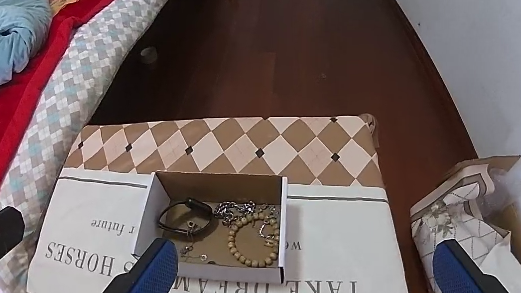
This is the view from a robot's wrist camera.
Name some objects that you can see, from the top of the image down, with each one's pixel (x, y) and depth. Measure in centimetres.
- black wristband: [203, 210]; 39.7 cm
- wooden bead bracelet: [272, 240]; 40.3 cm

